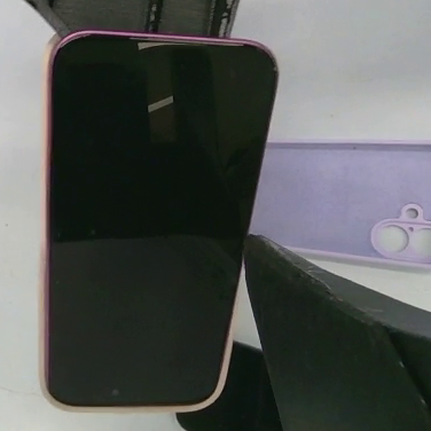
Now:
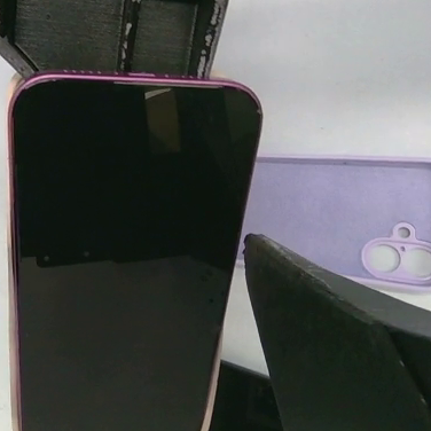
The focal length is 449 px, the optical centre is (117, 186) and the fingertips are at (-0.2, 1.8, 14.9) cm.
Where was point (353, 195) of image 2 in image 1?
[362, 178]
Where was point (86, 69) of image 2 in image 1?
[119, 27]
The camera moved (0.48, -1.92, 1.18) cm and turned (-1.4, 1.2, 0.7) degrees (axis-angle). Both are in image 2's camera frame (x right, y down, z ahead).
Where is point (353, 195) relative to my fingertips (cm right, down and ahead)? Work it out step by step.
In image 1: (362, 178)
Lens distortion: small
Corrected for the turn = (362, 178) rotated by (1.4, -1.2, -0.7) degrees = (350, 164)
Disparity in y = 164 − 195 = -31 px
Pixels from centre = 164 − 186 = -22 px
Depth = (focal length × move down − pixels from centre × move ahead) / disparity = (449 × (-1.92) − (-22) × 1.18) / (-31) = (-862.08 − (-25.96)) / (-31) = -836.12 / (-31) = 27.0 cm
Right of the camera = (x − centre x) × depth / focal length = (353 − 117) × 27.0 / 449 = 14.2 cm
Down from the camera = (y − centre y) × depth / focal length = (195 − 186) × 27.0 / 449 = 0.5 cm
From the fingertips = (right, down, depth) − fingertips = (14.2, 0.5, 27.0) − (-0.2, 1.8, 14.9) = (14.4, -1.3, 12.1) cm
Between the fingers? no
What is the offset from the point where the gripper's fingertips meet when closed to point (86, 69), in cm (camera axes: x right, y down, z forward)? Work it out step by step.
In image 1: (119, 27)
Lens distortion: small
Corrected for the turn = (119, 27) rotated by (1.4, -1.2, -0.7) degrees = (108, 15)
Disparity in y = 15 − 69 = -54 px
Pixels from centre = 15 − 186 = -171 px
Depth = (focal length × move down − pixels from centre × move ahead) / disparity = (449 × (-1.92) − (-171) × 1.18) / (-54) = (-862.08 − (-201.78)) / (-54) = -660.3 / (-54) = 12.2 cm
Right of the camera = (x − centre x) × depth / focal length = (86 − 117) × 12.2 / 449 = -0.8 cm
Down from the camera = (y − centre y) × depth / focal length = (69 − 186) × 12.2 / 449 = -3.2 cm
From the fingertips = (right, down, depth) − fingertips = (-0.8, -3.2, 12.2) − (-0.2, 1.8, 14.9) = (-0.6, -5.0, -2.7) cm
Between the fingers? no
